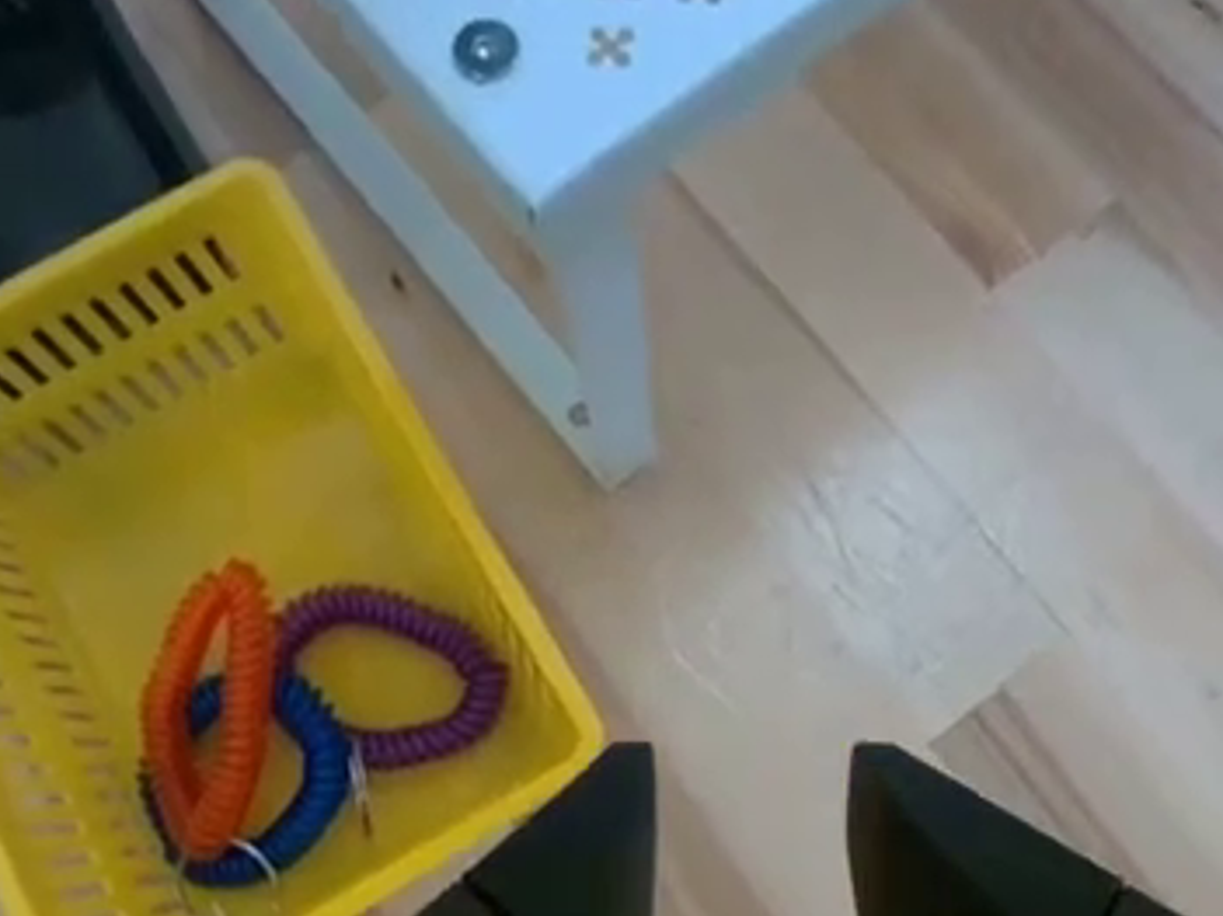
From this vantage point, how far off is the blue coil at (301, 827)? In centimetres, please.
Approximately 25.2 centimetres.
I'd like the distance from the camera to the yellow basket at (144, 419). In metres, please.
Looks like 0.287 metres.
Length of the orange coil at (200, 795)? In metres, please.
around 0.062 metres
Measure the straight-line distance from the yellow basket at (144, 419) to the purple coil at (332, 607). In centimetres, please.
They're about 7.3 centimetres apart.
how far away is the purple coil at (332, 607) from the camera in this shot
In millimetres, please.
It's 272 millimetres away.
